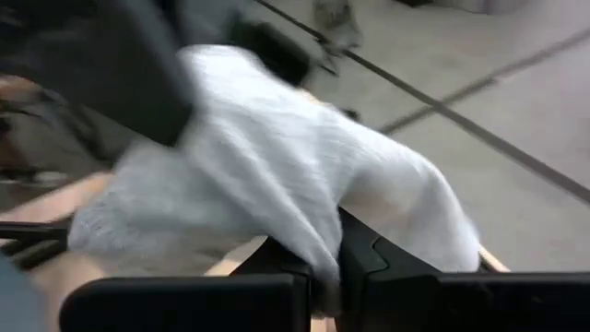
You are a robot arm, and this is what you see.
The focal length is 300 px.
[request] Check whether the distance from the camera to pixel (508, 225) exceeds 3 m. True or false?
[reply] false
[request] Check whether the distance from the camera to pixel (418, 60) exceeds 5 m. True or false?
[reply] false
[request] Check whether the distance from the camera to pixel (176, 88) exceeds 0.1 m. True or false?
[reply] false
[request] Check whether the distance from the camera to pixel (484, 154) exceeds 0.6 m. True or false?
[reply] true
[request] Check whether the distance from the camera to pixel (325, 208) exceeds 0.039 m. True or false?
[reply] true
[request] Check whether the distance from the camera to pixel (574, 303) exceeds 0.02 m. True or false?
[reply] true
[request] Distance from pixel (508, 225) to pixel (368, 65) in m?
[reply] Close to 1.57 m.
